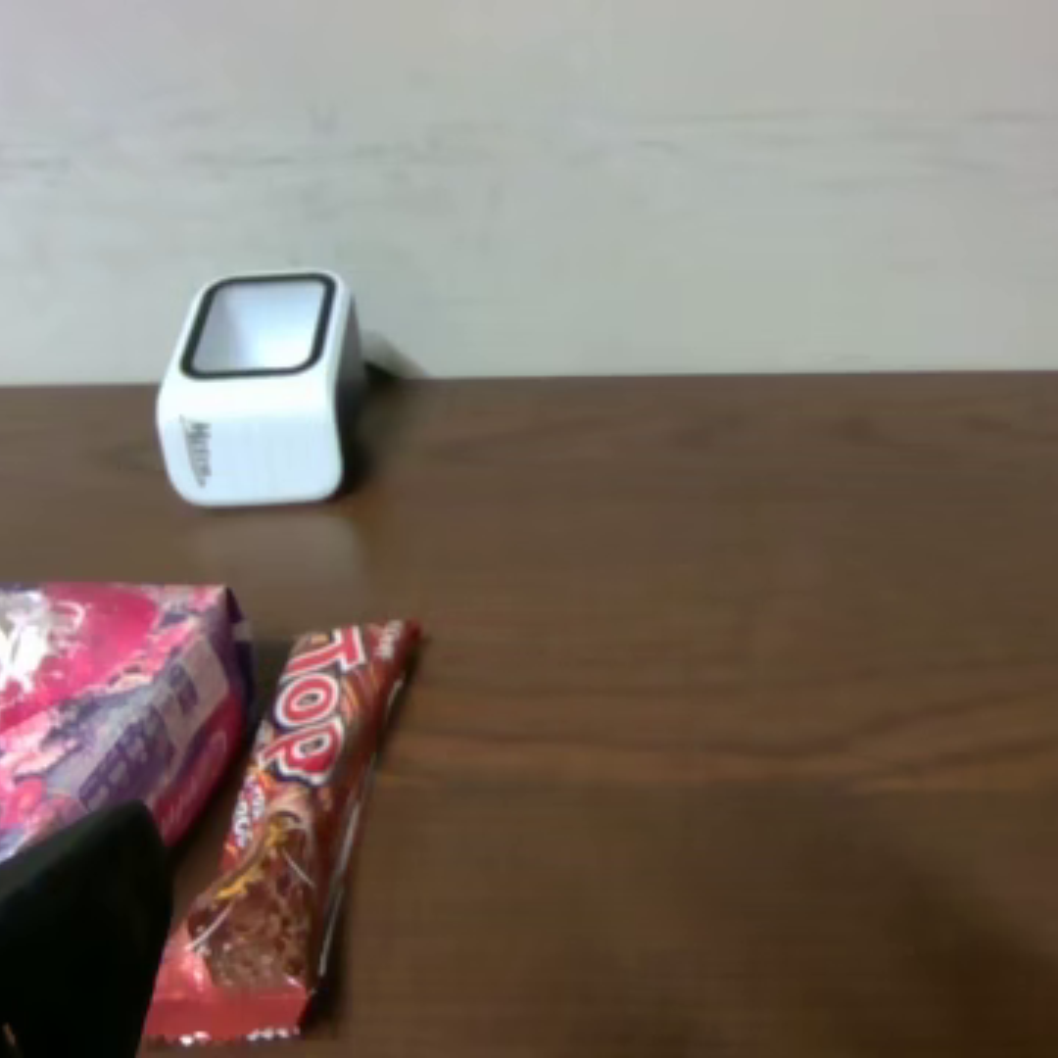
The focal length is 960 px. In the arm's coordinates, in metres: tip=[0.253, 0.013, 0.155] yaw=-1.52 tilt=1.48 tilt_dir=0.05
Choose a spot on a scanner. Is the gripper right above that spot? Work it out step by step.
Scanner: at (260, 389)
Spot straight below the gripper: below the image
Offset right in the image ≈ -0.180 m
Offset up in the image ≈ 0.361 m
Image right, in the arm's axes = (cos(yaw), sin(yaw)) = (cos(-1.52), sin(-1.52)) = (0.051, -0.999)
Image up, in the arm's axes = (-sin(yaw), cos(yaw)) = (0.999, 0.051)
Move = offset right × image right + offset up × image up = -0.180 × (0.051, -0.999) + 0.361 × (0.999, 0.051) = (0.351, 0.198) m
Target = tip + move = (0.253, 0.013) + (0.351, 0.198) = (0.604, 0.211) m
Length of the move = √(0.351² + 0.198²) = 0.403 m
Lined up (within 0.02 m)? 0.403 ≥ 0.02, so no
